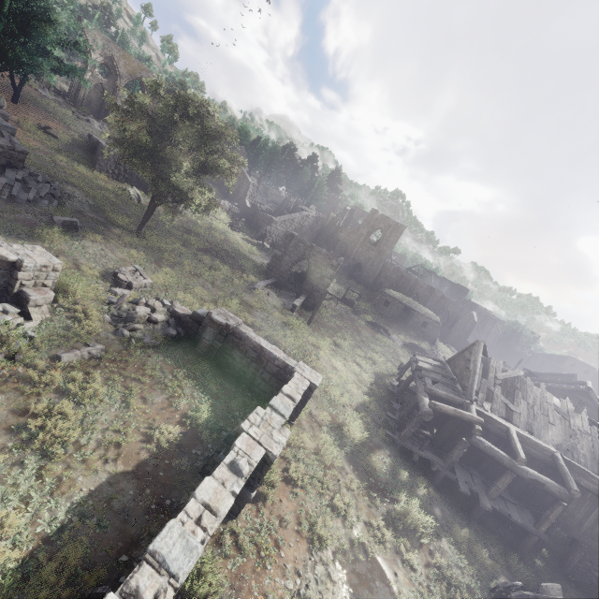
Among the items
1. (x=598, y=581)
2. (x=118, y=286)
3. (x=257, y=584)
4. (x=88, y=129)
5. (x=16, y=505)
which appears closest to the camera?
(x=16, y=505)

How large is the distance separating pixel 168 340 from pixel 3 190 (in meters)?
12.5

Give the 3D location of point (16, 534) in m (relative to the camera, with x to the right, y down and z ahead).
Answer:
(-5.56, 4.62, 5.88)

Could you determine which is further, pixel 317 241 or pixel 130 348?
pixel 317 241

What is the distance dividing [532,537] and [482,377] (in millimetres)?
7904

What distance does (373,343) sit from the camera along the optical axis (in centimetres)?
2991

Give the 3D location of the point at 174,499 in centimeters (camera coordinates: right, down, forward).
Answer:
(-336, 537, 805)

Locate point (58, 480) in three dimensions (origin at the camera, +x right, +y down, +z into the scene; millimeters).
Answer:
(-5645, 4242, 7016)

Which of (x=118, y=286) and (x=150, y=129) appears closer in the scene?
(x=118, y=286)

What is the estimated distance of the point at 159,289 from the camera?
16.6 m

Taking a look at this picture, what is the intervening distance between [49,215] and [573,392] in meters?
42.8

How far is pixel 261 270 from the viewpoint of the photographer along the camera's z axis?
98.9 feet

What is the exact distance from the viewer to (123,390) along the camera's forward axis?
999 cm

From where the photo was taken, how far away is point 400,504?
40.3 ft

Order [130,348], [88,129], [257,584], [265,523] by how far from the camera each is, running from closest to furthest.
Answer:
[257,584], [265,523], [130,348], [88,129]

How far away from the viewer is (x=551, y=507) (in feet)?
45.7

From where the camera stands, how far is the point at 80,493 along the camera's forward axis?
700 centimetres

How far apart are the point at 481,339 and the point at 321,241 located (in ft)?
149

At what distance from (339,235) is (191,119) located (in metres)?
32.1

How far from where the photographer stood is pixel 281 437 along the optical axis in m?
8.65

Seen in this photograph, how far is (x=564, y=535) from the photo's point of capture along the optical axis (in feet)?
60.7

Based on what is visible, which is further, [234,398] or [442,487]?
[442,487]

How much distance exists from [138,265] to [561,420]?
2630 centimetres
